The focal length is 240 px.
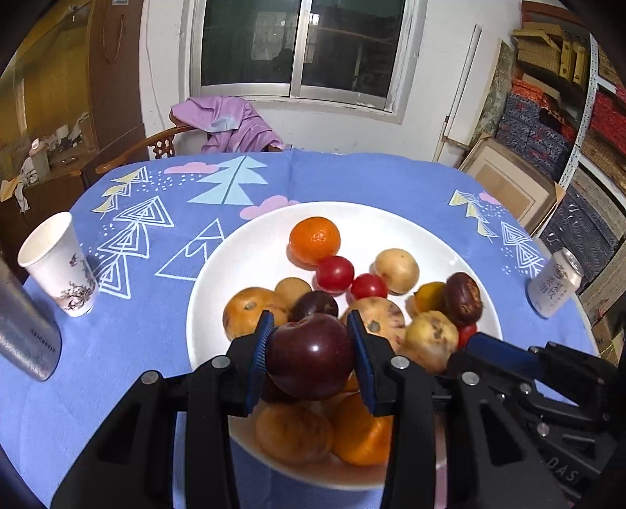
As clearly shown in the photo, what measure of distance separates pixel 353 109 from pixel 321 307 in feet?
4.071

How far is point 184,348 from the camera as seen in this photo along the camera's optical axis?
0.159m

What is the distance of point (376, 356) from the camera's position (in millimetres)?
84

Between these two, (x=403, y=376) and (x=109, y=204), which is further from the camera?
(x=109, y=204)

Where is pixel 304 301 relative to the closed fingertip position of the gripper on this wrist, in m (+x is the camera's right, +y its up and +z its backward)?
(-0.003, 0.007, -0.023)

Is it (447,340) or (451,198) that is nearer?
(447,340)

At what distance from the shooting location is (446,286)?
156 millimetres

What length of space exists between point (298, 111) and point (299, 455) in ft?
4.149

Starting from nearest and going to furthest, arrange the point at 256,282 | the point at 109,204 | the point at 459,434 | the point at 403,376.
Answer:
the point at 459,434 → the point at 403,376 → the point at 256,282 → the point at 109,204

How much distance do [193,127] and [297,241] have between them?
88.6cm

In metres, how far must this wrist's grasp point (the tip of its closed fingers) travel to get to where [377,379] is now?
0.063

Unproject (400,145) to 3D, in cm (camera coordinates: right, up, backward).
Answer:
(52.2, 64.3, -120.5)

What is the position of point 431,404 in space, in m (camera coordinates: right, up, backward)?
(0.036, -0.044, -0.055)

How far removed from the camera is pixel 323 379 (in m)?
0.088

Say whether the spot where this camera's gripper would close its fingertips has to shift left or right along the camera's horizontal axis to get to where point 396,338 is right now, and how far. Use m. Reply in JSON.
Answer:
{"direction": "right", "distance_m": 0.059}

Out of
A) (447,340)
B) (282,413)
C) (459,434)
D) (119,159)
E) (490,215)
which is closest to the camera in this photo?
(459,434)

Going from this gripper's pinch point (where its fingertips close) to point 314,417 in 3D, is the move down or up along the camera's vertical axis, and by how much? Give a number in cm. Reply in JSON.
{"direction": "down", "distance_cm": 4.1}

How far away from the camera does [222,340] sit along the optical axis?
0.507 feet

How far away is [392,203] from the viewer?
336 millimetres

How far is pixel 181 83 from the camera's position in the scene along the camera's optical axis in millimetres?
829

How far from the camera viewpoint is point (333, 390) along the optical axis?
9.2cm

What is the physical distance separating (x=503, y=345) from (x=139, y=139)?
4.585ft

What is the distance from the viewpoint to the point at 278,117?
1.057m

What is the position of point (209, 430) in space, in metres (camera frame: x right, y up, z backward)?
(-0.026, -0.046, -0.048)

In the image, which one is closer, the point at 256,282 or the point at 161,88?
the point at 256,282

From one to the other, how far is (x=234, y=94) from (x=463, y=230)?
4.111 feet

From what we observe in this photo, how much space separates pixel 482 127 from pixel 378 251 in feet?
4.994
